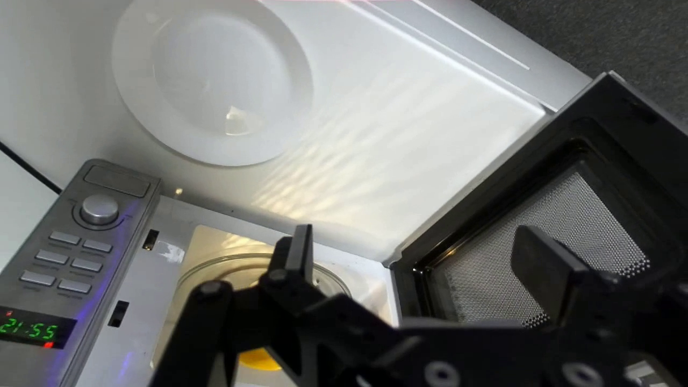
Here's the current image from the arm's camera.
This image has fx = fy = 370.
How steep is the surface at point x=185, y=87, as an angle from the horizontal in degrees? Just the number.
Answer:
5
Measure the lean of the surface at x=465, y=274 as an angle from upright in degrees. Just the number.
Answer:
12
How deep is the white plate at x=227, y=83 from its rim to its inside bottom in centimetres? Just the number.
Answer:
1.3
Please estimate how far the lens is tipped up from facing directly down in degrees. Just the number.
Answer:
43
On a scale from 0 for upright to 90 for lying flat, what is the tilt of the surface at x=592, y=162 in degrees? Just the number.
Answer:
9
